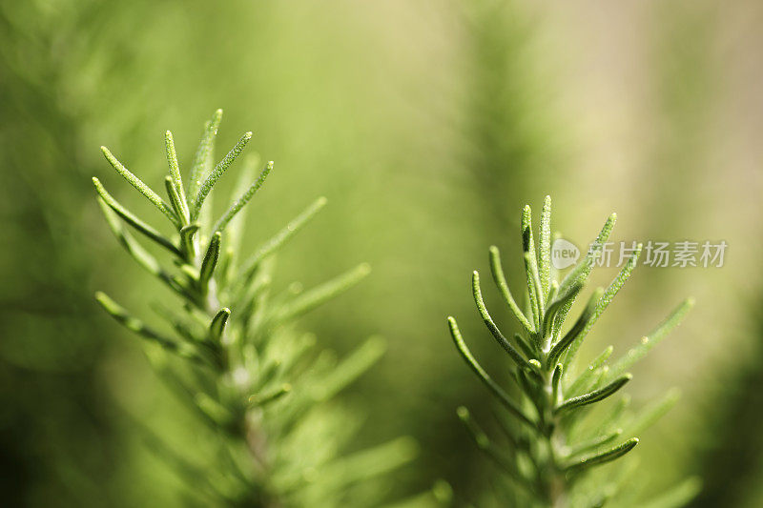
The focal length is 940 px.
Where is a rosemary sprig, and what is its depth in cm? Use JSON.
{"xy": [559, 374], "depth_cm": 15.1}
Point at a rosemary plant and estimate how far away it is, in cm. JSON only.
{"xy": [244, 347], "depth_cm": 17.8}
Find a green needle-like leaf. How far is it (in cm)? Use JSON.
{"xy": [604, 302], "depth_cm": 14.8}
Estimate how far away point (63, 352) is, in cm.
25.3
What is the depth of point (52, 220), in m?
0.24
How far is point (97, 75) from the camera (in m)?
0.24
